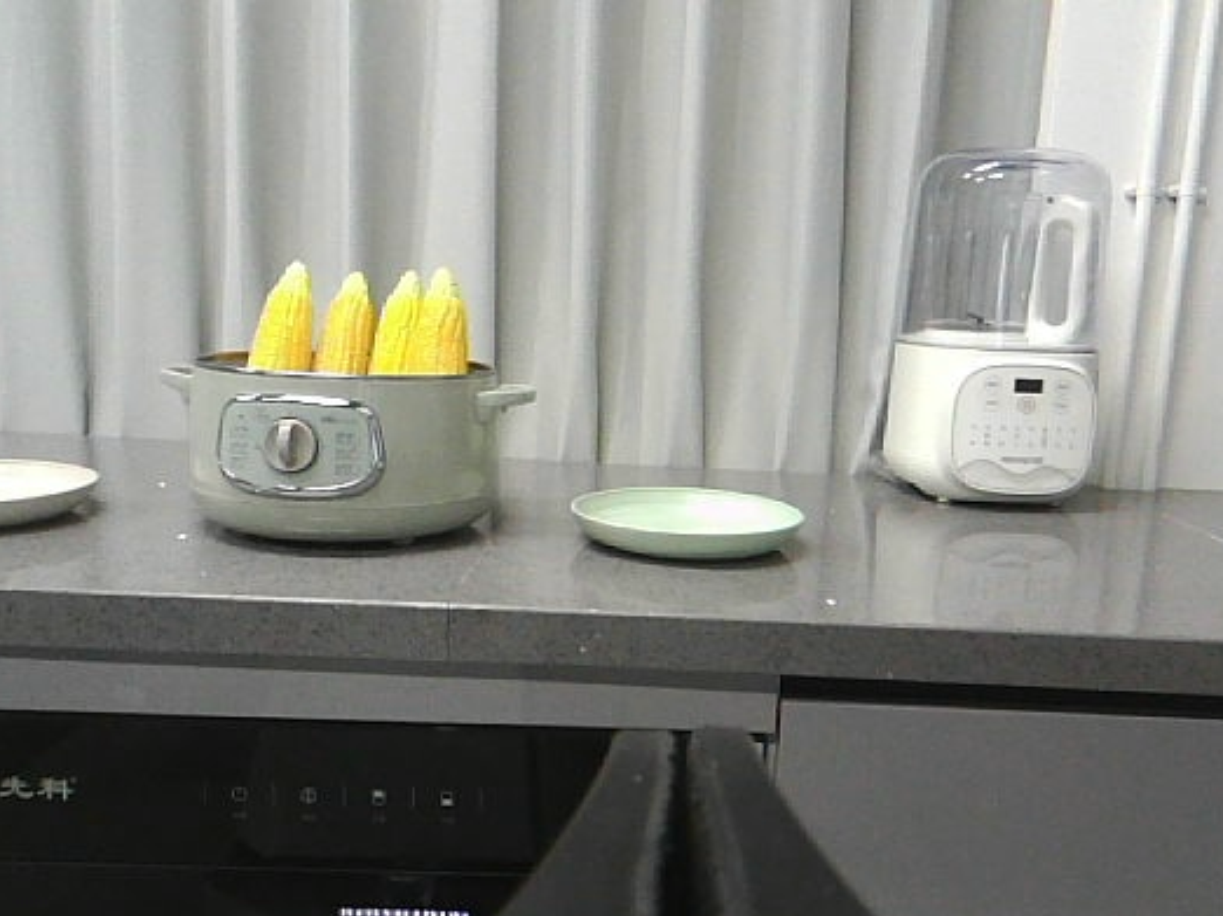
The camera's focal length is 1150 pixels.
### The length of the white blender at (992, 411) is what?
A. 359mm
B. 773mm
A

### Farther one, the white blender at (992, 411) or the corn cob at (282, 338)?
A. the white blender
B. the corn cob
A

